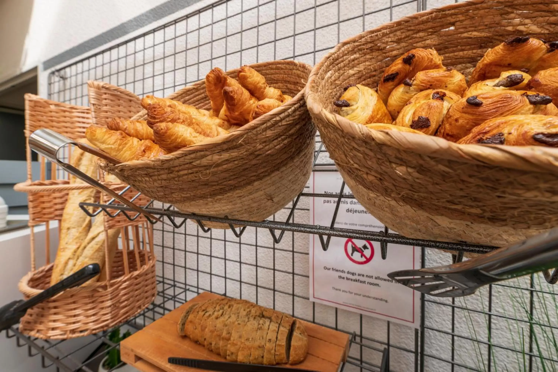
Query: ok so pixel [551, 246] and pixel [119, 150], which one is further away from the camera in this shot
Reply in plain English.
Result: Of pixel [551, 246] and pixel [119, 150], the one with the larger depth is pixel [119, 150].
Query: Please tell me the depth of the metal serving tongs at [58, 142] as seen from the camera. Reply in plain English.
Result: The camera is separated from the metal serving tongs at [58, 142] by 14.6 inches.
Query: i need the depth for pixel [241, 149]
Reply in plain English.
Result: The camera sees pixel [241, 149] at a depth of 13.8 inches.
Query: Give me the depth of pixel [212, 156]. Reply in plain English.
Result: Along the camera's viewing axis, pixel [212, 156] is 13.7 inches out.
